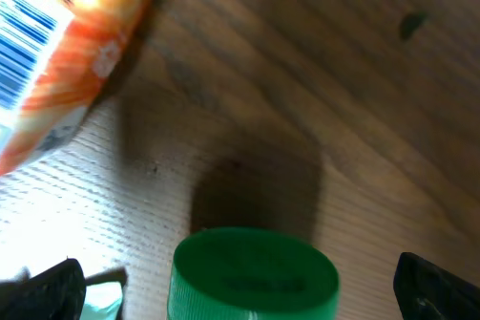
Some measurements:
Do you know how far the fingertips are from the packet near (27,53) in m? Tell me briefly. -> 0.083 m from the fingertips.
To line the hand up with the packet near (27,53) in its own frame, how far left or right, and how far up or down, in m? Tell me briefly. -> It's 0.050 m to the left and 0.066 m up.
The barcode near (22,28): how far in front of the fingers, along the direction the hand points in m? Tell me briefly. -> That'd be 0.009 m.
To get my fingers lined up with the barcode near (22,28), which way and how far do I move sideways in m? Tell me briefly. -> Around 0.050 m to the left.
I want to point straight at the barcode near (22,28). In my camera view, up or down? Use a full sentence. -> It has to go up to point at the barcode near (22,28).
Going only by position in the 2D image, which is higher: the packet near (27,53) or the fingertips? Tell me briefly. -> In the 2D image, the packet near (27,53) appears higher than the fingertips.
